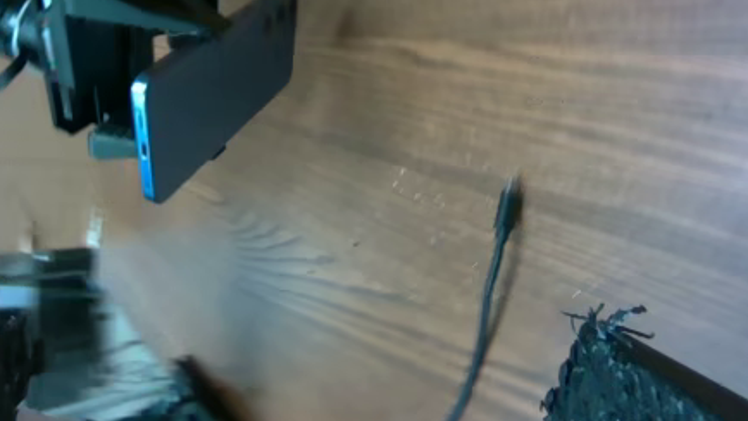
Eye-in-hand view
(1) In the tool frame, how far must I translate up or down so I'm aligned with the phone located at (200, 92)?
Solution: 2.7 cm down
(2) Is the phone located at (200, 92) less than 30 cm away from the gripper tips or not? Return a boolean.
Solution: true
